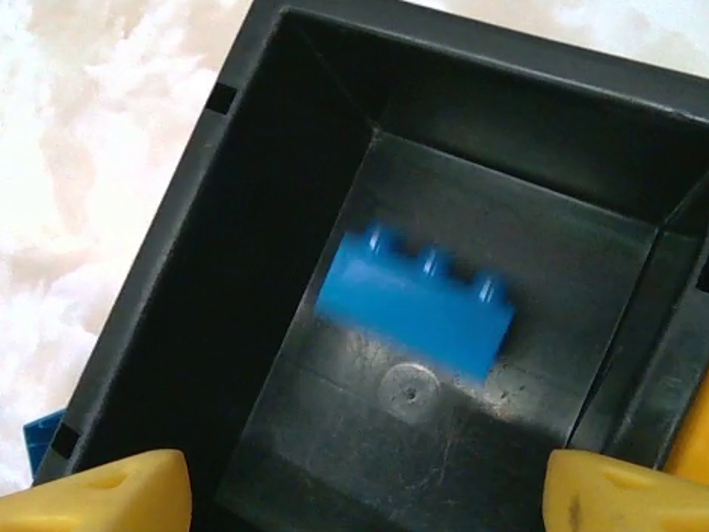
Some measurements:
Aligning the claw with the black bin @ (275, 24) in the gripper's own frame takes 2.1 centimeters to the left and 6.1 centimeters up.
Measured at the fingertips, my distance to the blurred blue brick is 8.3 centimeters.
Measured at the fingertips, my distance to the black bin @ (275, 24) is 10.4 centimeters.
